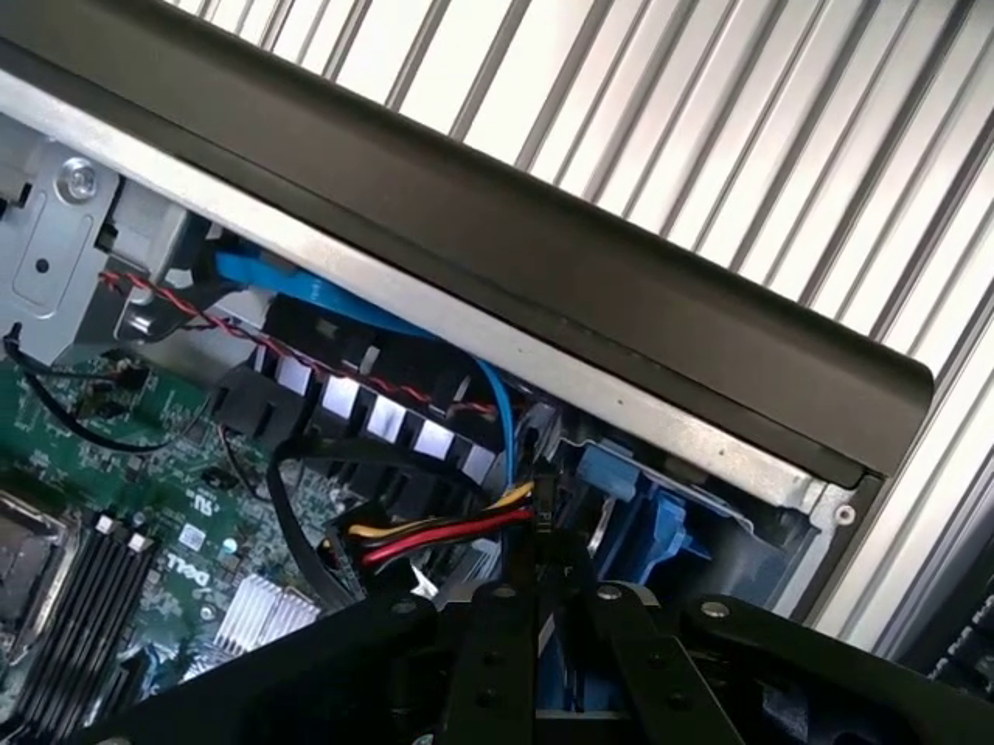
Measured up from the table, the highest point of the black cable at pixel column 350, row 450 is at 0.11 metres.
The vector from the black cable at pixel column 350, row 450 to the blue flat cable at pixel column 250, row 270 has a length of 0.09 metres.
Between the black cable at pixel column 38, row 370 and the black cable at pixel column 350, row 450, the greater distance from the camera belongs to the black cable at pixel column 38, row 370.
